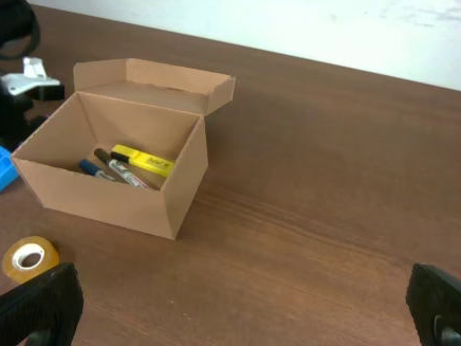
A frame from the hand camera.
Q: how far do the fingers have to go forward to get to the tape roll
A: Around 251 mm forward.
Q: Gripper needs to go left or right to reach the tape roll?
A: Left, that's it.
